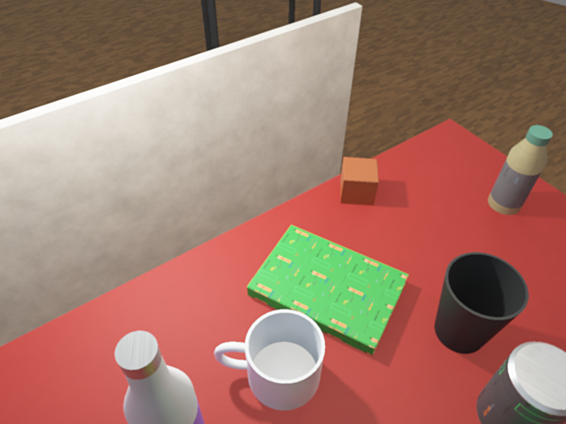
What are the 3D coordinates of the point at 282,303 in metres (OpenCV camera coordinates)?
(-0.001, 0.117, 0.619)

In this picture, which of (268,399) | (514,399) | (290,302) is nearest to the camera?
(514,399)

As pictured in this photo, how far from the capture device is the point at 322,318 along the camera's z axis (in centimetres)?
60.4

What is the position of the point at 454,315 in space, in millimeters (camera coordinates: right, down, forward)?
(192, 116, 542)

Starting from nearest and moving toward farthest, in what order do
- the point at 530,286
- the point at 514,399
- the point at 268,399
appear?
the point at 514,399, the point at 268,399, the point at 530,286

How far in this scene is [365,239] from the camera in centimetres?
71.7

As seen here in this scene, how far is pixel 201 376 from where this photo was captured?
0.573 meters

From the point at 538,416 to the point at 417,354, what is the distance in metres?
0.160

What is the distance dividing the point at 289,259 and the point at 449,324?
0.726ft

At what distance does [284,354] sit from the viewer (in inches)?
23.15

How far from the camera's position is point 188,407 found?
0.407 metres

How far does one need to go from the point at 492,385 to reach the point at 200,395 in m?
0.321

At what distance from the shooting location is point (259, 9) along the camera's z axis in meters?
2.529

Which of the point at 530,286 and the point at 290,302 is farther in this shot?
the point at 530,286

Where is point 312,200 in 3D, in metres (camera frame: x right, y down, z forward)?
(0.046, -0.017, 0.768)

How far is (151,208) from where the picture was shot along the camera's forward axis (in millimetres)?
1003

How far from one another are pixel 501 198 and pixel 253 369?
47.0 cm

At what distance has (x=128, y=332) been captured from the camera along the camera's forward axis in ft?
2.003

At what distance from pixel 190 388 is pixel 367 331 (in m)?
0.254

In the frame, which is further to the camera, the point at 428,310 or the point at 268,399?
the point at 428,310

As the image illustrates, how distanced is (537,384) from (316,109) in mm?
789

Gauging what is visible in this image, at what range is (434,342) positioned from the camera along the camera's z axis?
0.606m

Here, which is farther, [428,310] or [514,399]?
[428,310]
